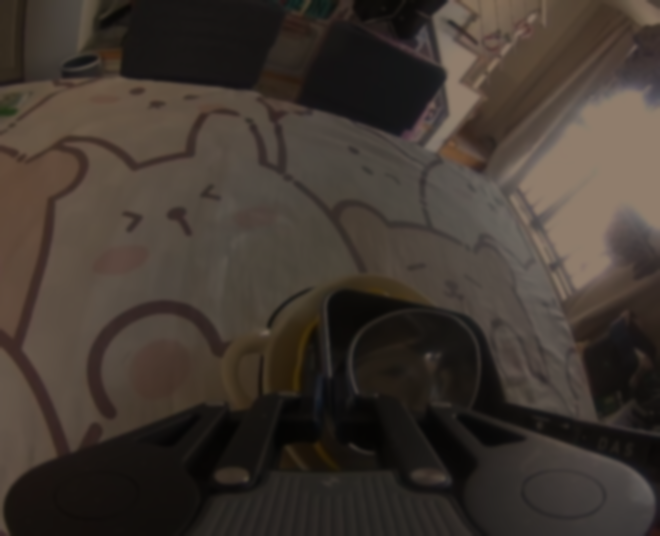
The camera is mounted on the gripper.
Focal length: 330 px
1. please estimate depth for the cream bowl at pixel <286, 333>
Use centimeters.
I'd say 19.9 cm.
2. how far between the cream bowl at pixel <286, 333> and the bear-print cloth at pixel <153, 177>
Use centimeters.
The distance is about 23.2 cm.
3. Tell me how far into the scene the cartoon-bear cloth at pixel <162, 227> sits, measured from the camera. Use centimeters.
Maybe 27.5 cm.
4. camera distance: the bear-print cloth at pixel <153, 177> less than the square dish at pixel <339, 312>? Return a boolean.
false
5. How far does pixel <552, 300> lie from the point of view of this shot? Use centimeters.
Roughly 51.4 cm from the viewpoint.
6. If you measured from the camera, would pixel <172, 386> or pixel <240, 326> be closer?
Looks like pixel <172, 386>.
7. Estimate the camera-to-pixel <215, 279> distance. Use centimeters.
The depth is 26.9 cm.
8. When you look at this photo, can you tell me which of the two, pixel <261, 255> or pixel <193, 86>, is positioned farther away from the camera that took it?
Pixel <193, 86>, I'd say.
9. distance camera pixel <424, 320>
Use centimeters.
It's about 18.9 cm away.
